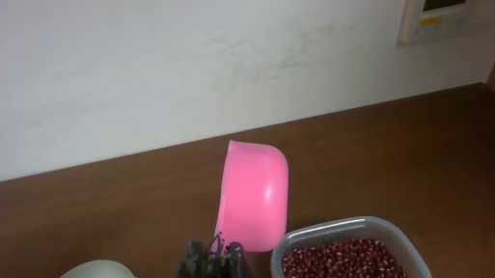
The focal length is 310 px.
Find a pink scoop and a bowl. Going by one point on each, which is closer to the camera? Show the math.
Pink scoop: pixel (250, 225), depth: about 10.8 cm
Bowl: pixel (343, 230), depth: about 39.2 cm
Compare the depths: 10.8 < 39.2
Answer: pink scoop
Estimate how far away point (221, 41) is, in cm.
55.7
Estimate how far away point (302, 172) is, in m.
0.57
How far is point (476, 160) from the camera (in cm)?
53.7
